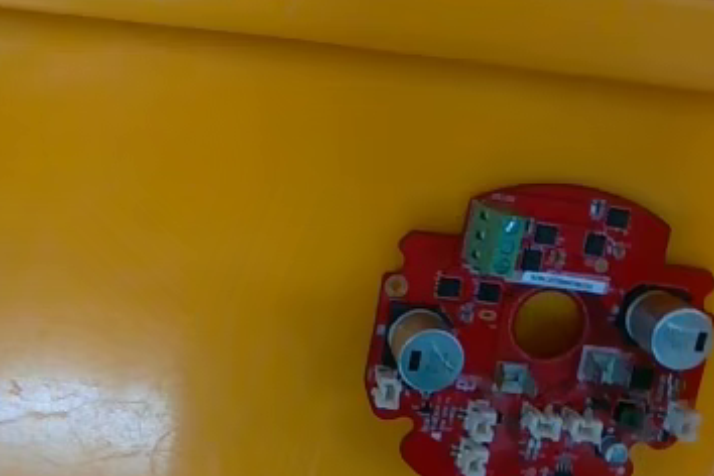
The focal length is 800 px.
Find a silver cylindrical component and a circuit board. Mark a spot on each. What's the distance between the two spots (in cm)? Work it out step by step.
Silver cylindrical component: at (674, 333), depth ≈ 19.4 cm
Circuit board: at (519, 355), depth ≈ 21.0 cm
Difference across the image ≈ 3.5 cm
Depth difference = 21.0 - 19.4 = 1.6 cm
Distance = √(difference across the image² + depth difference²) = √(3.5² + 1.6²) = 3.8 cm
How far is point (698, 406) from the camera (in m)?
0.23
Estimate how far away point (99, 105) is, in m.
0.20
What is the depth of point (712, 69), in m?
0.13
